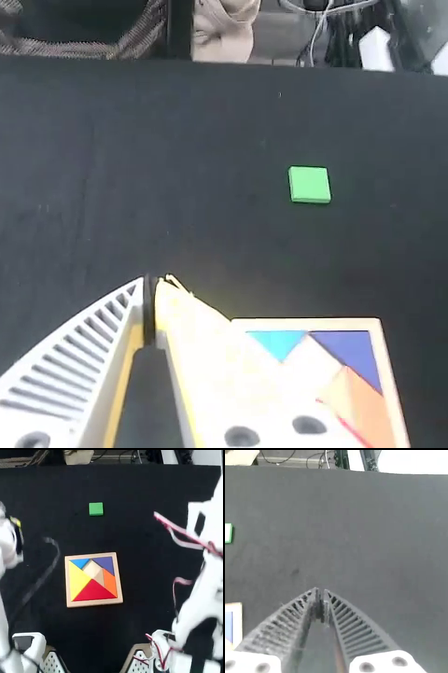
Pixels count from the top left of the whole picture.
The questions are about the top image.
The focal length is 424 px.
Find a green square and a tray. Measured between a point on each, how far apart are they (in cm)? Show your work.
Green square: at (310, 183), depth ≈ 41.5 cm
Tray: at (382, 348), depth ≈ 34.9 cm
Difference across the image ≈ 14.6 cm
Depth difference = 41.5 - 34.9 = 6.6 cm
Distance = √(difference across the image² + depth difference²) = √(14.6² + 6.6²) = 16.0 cm
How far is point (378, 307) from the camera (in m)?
0.366
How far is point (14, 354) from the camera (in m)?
0.345
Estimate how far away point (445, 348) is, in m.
0.353
